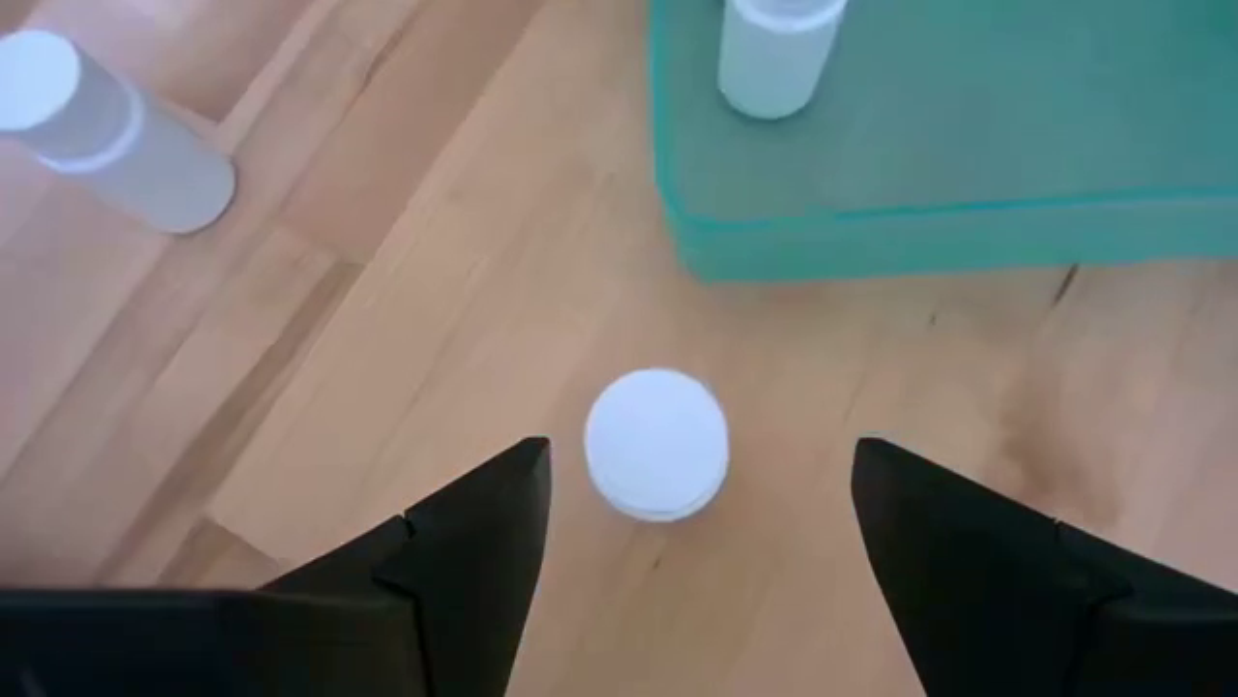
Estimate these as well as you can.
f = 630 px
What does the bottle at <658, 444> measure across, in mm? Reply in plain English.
About 33 millimeters.
